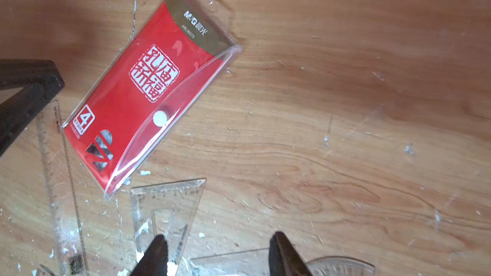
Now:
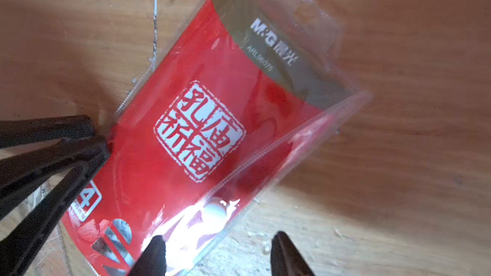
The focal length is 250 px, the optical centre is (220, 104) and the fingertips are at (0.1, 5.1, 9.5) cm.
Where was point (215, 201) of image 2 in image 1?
[161, 113]
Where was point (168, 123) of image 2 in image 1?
[137, 69]
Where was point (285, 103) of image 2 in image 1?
[200, 54]
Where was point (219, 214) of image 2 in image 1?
[163, 120]
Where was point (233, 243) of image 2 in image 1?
[173, 142]
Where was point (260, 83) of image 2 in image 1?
[187, 44]
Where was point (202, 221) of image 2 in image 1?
[154, 125]
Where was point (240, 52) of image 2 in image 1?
[178, 28]
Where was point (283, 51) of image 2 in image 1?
[200, 27]
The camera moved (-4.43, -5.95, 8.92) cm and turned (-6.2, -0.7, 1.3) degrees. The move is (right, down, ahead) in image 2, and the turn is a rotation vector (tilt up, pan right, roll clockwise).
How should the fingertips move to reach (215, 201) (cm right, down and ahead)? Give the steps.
Same point in image 1: (161, 113)
Lens distortion: small
Corrected for the turn = (161, 113) rotated by (6.2, 0.7, -1.3) degrees = (164, 87)
Parallax in y = 87 - 201 = -114 px
Pixels from centre = 87 - 104 = -17 px
Depth = (focal length * move down - pixels from centre * move ahead) / parallax = (250 * (-5.95) - (-17) * 8.92) / (-114) = (-1487.5 - (-151.64)) / (-114) = -1335.86 / (-114) = 11.7 cm
Right of the camera ~ -0.3 cm
Down from the camera ~ 4.2 cm
From the fingertips = (right, down, depth) - fingertips = (-0.3, 4.2, 11.7) - (0.1, 5.1, 9.5) = (-0.4, -0.9, 2.2) cm
Is that point where the fingertips would close? no
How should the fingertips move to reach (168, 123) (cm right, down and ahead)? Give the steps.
Same point in image 1: (137, 69)
Lens distortion: small
Corrected for the turn = (137, 69) rotated by (6.2, 0.7, -1.3) degrees = (138, 43)
Parallax in y = 43 - 123 = -80 px
Pixels from centre = 43 - 104 = -61 px
Depth = (focal length * move down - pixels from centre * move ahead) / parallax = (250 * (-5.95) - (-61) * 8.92) / (-80) = (-1487.5 - (-544.12)) / (-80) = -943.38 / (-80) = 11.8 cm
Right of the camera = (x - centre x) * depth / focal length = (168 - 220) * 11.8 / 250 = -2.5 cm
Down from the camera = (y - centre y) * depth / focal length = (123 - 104) * 11.8 / 250 = 0.9 cm
From the fingertips = (right, down, depth) - fingertips = (-2.5, 0.9, 11.8) - (0.1, 5.1, 9.5) = (-2.6, -4.2, 2.3) cm
Is that point where the fingertips would close? no
